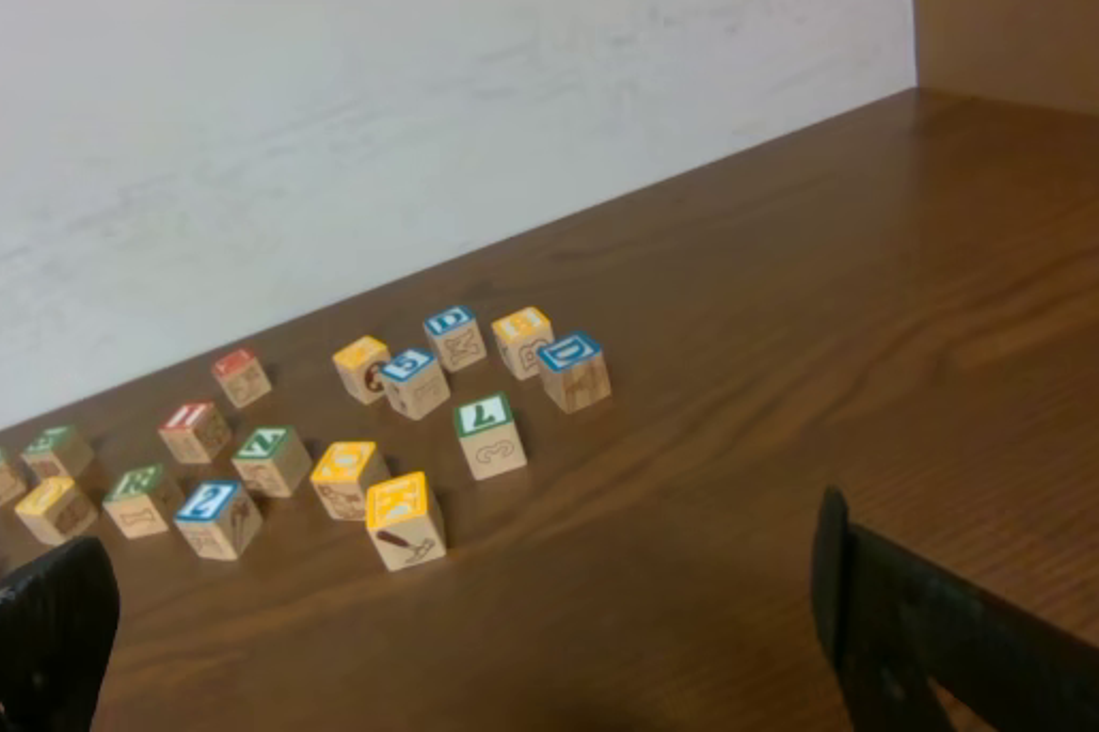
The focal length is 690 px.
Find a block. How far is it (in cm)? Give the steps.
Position in the image: (404, 521)
Edge pixels: (391, 481), (416, 565)
Apparent size = √((416 - 391)² + (565 - 481)²) = 88 px
Real size ≈ 4.1 cm
Distance from the camera = focal length × real size / apparent size = 690 × 4.1 / 88 = 32.1 cm
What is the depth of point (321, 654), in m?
0.306
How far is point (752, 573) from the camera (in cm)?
27.6
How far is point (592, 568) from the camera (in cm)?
30.1
